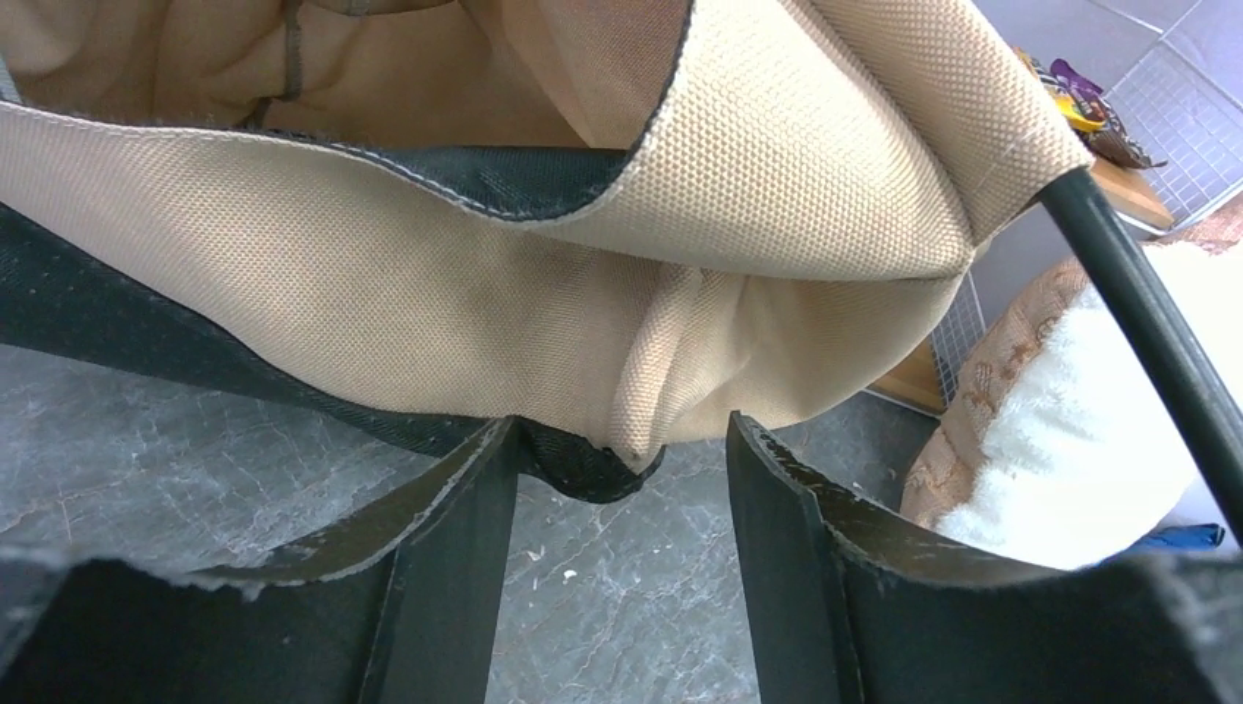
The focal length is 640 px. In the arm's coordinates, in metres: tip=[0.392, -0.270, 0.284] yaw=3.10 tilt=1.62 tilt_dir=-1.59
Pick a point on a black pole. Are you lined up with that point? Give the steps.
Black pole: at (1154, 326)
Where the gripper would land, going straight down: (624, 432)
Error right in the image ≈ 0.037 m
Error up in the image ≈ -0.036 m (measured parallel to the ground, though from here the point appears above the landing spot)
Image right, in the arm's axes = (cos(yaw), sin(yaw)) = (cos(3.10), sin(3.10)) = (-0.999, 0.042)
Image up, in the arm's axes = (-sin(yaw), cos(yaw)) = (-0.042, -0.999)
Move = error right × image right + error up × image up = 0.037 × (-0.999, 0.042) + (-0.036) × (-0.042, -0.999) = (-0.035, 0.038) m
Target = tip + move = (0.392, -0.270) + (-0.035, 0.038) = (0.357, -0.232) m
Distance to move = √((-0.035)² + 0.038²) = 0.052 m
Lined up (within 0.02 m)? 0.052 ≥ 0.02, so no
